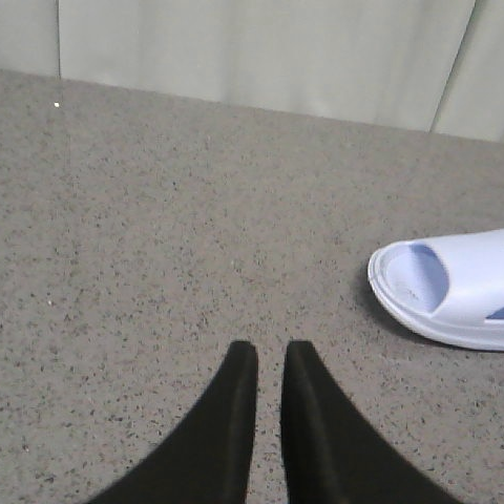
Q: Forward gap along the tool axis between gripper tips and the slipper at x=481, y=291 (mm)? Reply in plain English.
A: The remaining forward travel before the fingers are even with the slipper at x=481, y=291 is 213 mm.
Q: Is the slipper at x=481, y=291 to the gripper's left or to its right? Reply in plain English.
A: With respect to the fingers, the slipper at x=481, y=291 is located on the right.
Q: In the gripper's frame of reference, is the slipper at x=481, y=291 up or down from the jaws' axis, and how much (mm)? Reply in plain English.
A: For the arm to point straight at the slipper at x=481, y=291, its up/down shift in the gripper frame is 88 mm down.
